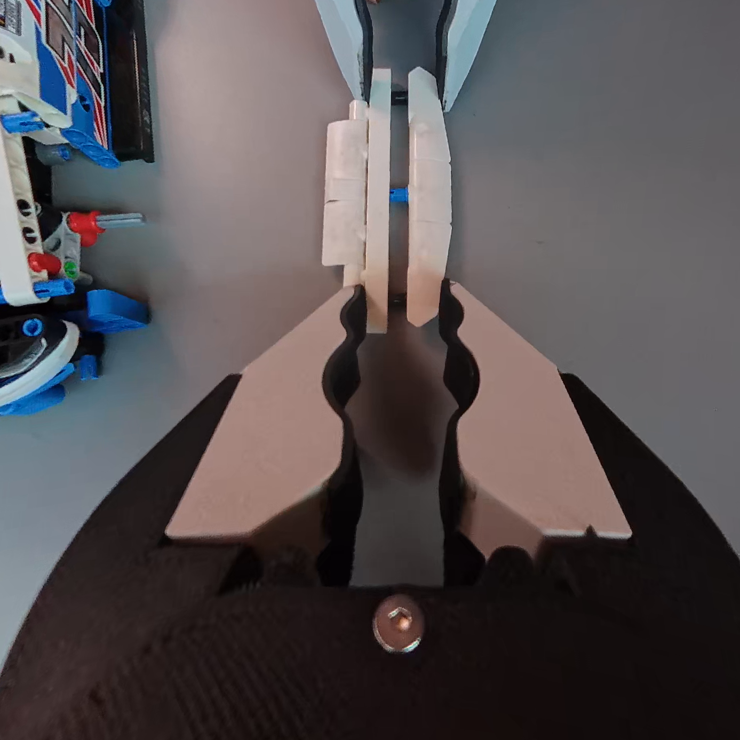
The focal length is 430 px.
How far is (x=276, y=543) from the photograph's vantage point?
0.068m

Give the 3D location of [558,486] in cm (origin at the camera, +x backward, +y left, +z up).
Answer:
(-7.0, -3.1, -1.9)

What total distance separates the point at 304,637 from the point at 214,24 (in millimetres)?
215

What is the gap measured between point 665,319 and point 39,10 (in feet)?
0.753

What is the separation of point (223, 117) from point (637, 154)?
162 millimetres

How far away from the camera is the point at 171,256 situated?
6.37 inches

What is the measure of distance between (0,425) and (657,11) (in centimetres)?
29.4

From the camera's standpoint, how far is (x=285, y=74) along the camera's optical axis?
16.4cm

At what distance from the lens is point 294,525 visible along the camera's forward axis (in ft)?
0.229

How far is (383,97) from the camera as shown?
0.510 ft

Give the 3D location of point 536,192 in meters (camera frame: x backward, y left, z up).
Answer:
(-0.153, -0.064, 0.068)

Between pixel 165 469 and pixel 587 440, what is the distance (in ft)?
0.244

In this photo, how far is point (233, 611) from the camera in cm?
5.5

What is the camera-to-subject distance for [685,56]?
15.1 cm

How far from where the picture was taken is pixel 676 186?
0.486ft

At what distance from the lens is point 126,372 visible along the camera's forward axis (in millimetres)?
159

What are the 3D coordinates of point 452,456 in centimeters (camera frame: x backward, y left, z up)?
(-7.7, -1.5, -1.5)

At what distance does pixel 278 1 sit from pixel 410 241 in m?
0.120
